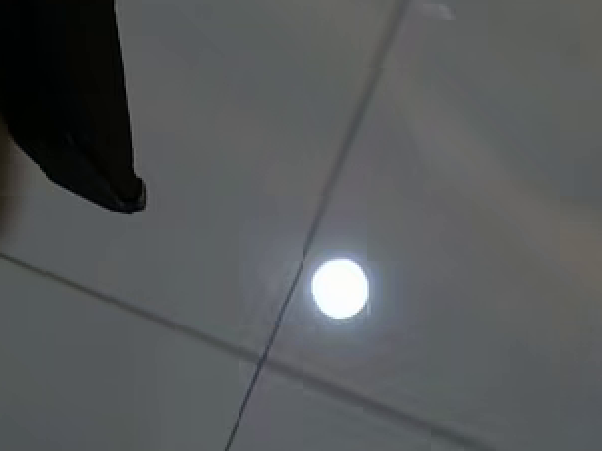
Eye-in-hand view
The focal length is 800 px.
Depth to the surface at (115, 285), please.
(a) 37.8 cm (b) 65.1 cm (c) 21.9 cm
(b) 65.1 cm
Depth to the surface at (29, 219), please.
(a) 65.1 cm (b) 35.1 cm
(a) 65.1 cm
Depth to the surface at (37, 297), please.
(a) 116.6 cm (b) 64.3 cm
(b) 64.3 cm
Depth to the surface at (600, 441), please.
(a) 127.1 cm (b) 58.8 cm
(b) 58.8 cm
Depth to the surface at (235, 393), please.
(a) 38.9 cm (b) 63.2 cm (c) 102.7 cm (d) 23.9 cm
(b) 63.2 cm
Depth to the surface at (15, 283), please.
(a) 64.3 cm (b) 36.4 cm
(a) 64.3 cm
